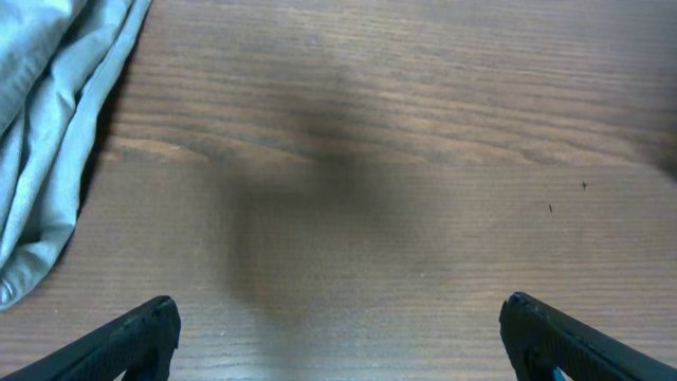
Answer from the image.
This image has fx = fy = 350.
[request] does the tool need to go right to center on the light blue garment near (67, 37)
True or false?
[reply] false
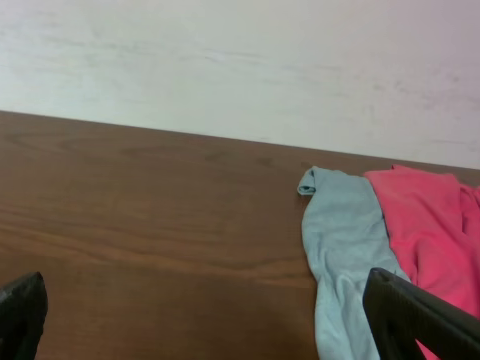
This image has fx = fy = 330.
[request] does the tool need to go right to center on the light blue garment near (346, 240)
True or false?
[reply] true
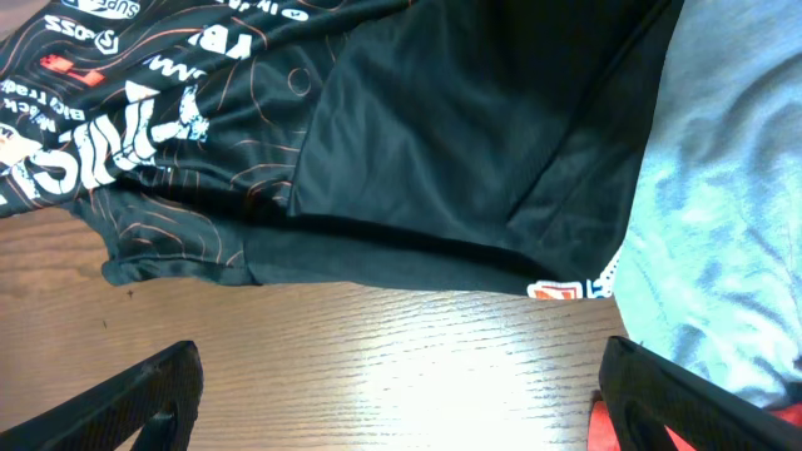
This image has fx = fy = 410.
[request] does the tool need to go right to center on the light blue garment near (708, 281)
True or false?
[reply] true
